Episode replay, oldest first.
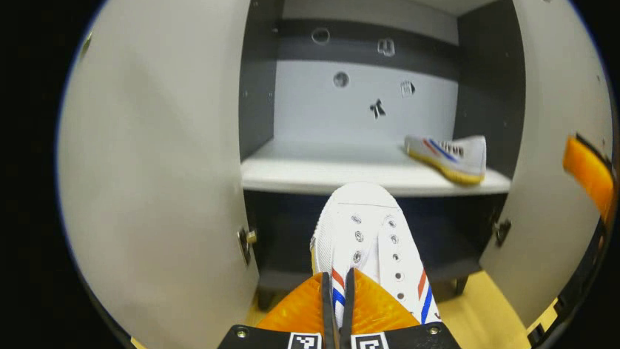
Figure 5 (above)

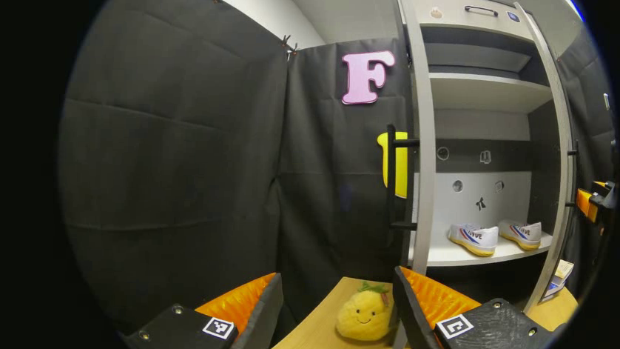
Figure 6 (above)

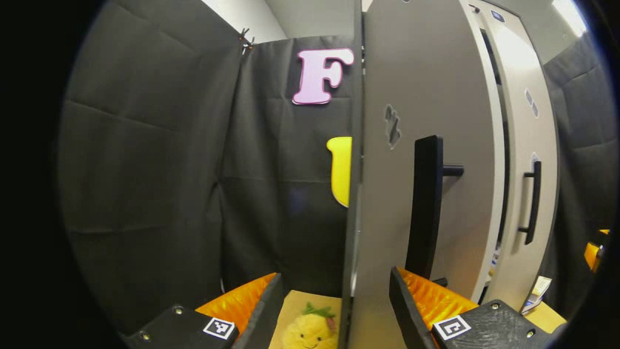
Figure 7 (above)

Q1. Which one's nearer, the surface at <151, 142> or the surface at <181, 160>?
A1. The surface at <151, 142>

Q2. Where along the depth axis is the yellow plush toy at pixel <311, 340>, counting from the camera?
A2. 49.6 cm

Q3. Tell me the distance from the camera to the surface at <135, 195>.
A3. 74.2 cm

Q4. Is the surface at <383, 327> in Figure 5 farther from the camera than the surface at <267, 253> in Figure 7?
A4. No

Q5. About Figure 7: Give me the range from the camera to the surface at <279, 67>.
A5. 116.1 cm

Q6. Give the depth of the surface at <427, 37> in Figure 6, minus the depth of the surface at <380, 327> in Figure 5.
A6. 42.5 cm

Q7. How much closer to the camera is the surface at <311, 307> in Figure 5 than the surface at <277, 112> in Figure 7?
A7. 103.6 cm

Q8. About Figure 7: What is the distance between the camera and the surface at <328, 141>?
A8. 104.3 cm

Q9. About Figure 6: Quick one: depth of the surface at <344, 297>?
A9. 88.9 cm

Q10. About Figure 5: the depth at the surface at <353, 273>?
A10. 12.3 cm

